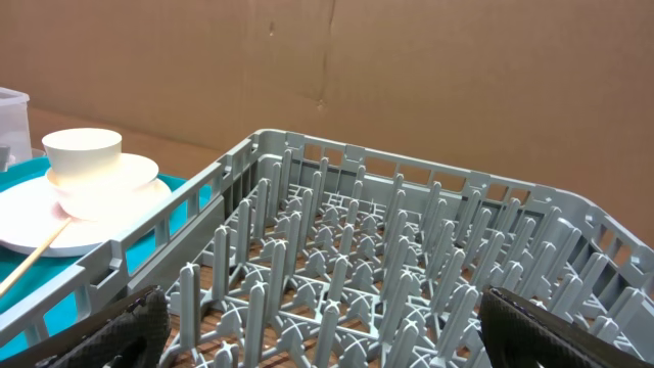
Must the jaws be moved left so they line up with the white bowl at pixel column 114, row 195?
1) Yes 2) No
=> 1
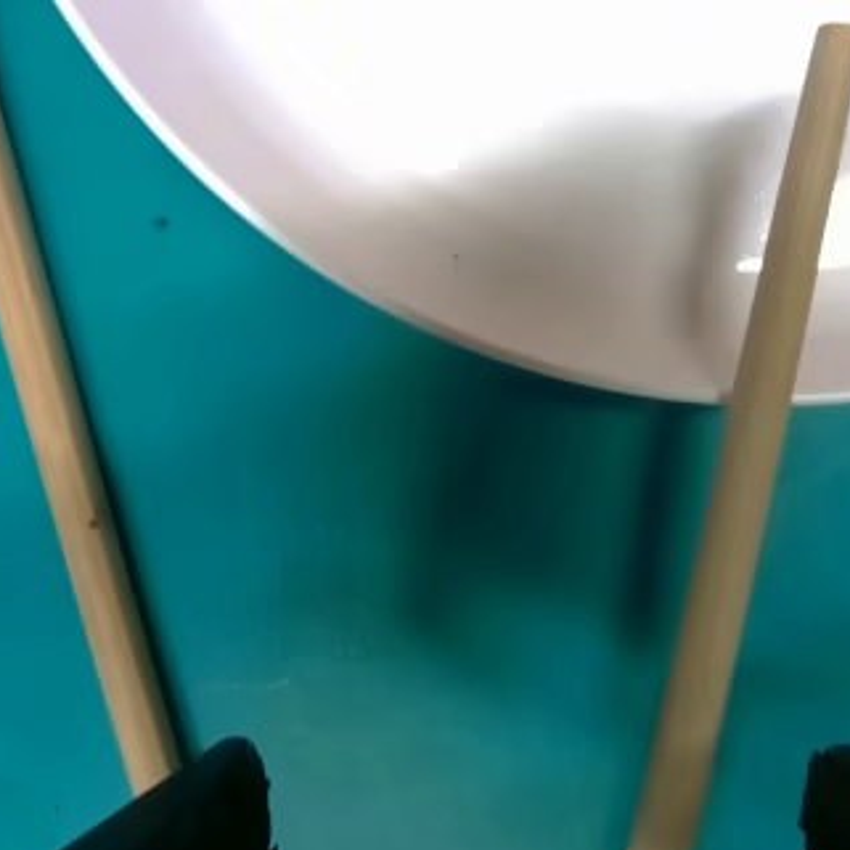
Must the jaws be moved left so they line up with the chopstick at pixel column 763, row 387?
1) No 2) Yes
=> 1
